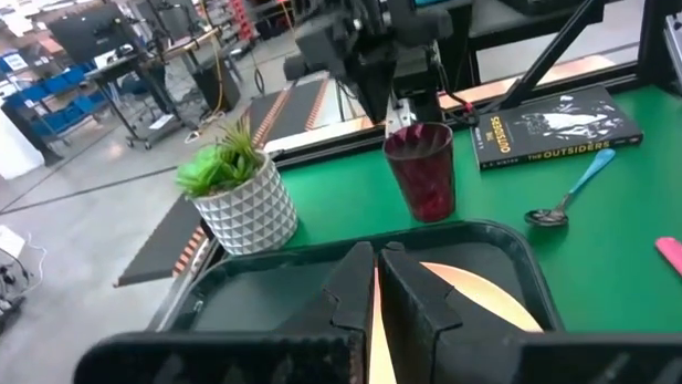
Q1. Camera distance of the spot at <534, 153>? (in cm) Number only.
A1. 55.3

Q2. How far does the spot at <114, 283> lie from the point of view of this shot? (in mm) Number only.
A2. 2648

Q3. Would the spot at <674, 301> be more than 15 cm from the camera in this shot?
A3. Yes.

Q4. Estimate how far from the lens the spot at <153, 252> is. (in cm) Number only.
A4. 281.7

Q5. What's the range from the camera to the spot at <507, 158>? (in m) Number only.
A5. 0.567

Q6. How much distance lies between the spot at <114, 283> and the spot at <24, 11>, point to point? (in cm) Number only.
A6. 452.9

